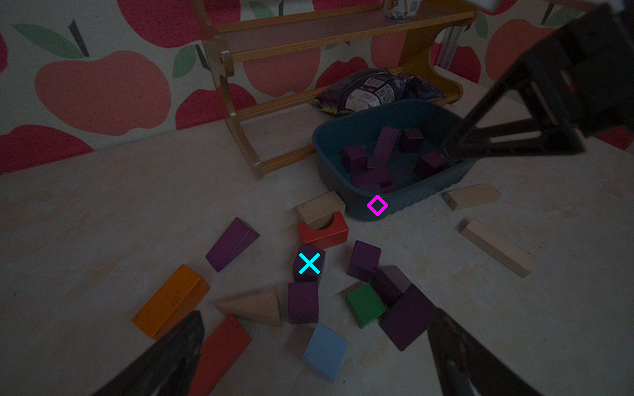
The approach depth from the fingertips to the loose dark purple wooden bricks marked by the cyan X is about 11.8 cm.
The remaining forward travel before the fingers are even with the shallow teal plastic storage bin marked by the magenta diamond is 16.8 cm.
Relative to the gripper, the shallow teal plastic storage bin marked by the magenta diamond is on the right.
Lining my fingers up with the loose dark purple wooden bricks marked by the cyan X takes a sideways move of 0.4 cm to the left.
